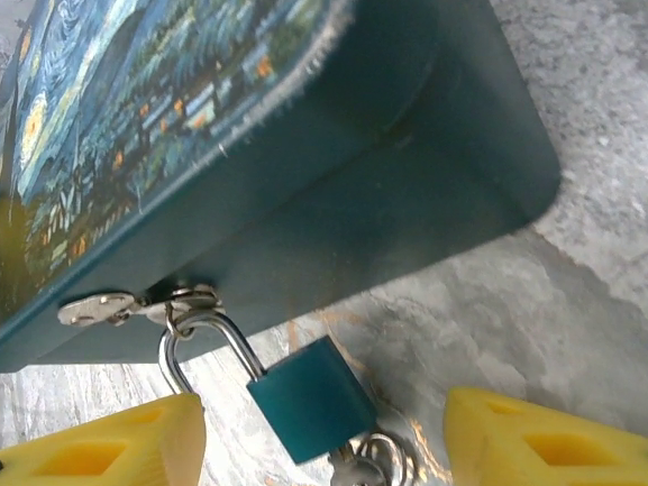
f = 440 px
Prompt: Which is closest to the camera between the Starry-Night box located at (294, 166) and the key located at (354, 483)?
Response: Pretty sure it's the Starry-Night box.

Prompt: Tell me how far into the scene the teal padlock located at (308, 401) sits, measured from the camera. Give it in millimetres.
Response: It's about 105mm away.

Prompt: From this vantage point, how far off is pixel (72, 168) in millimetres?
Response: About 93mm.

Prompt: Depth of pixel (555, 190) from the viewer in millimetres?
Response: Depth: 95mm.

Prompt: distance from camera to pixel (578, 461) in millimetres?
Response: 71mm, roughly.

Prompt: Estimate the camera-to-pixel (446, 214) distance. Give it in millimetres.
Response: It's about 85mm away.

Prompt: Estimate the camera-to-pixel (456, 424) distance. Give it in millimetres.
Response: It's 86mm away.

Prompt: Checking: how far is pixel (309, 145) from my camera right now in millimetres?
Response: Depth: 55mm.

